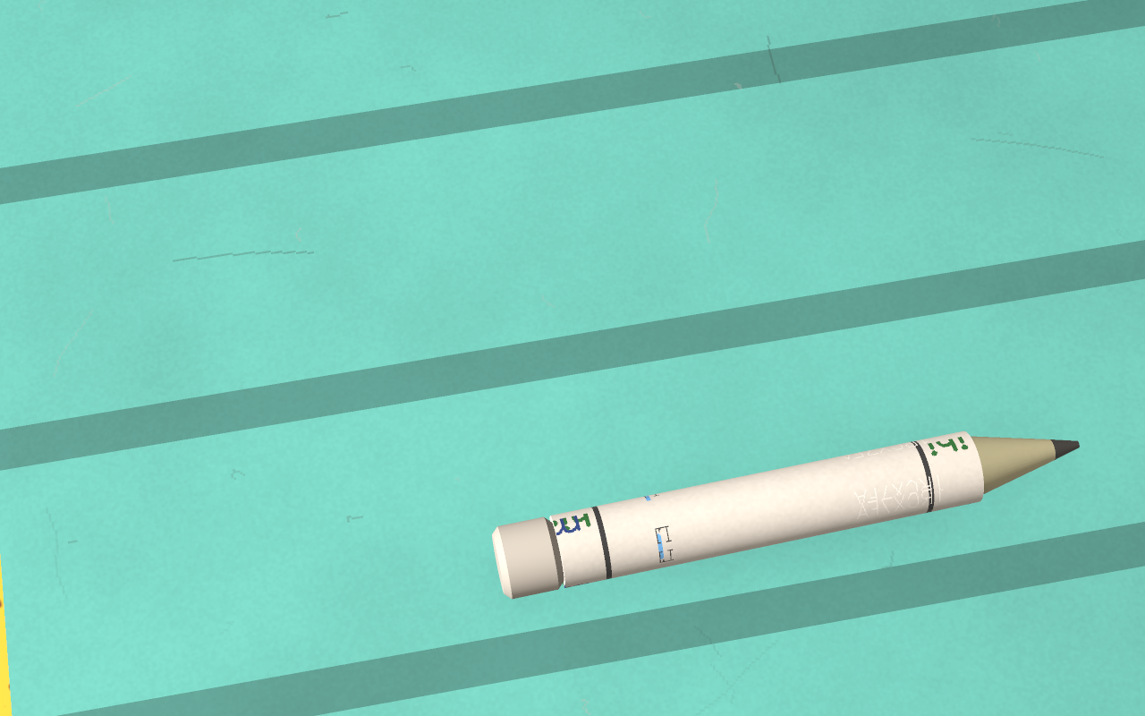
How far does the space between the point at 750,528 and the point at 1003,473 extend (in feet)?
0.130

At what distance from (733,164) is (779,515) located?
0.066 meters

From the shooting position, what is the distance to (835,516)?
0.293m

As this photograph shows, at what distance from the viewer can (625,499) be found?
303 millimetres

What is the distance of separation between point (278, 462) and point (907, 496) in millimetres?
96

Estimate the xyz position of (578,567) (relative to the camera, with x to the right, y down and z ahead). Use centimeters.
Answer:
(0.1, 3.1, 28.9)

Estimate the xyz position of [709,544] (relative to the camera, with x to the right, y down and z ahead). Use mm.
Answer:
(20, 27, 292)

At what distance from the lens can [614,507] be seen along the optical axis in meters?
0.293

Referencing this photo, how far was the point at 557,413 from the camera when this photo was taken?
30.9cm

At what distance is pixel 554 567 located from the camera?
28.9 cm

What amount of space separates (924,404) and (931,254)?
2.7cm

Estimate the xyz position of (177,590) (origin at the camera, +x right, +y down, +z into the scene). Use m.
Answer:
(-0.059, 0.035, 0.297)

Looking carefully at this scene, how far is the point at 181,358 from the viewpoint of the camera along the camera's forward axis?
1.025ft

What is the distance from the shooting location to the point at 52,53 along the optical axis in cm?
33.6

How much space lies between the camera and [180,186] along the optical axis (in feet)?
1.067

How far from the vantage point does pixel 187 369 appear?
12.27 inches

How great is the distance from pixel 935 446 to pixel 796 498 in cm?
2.3
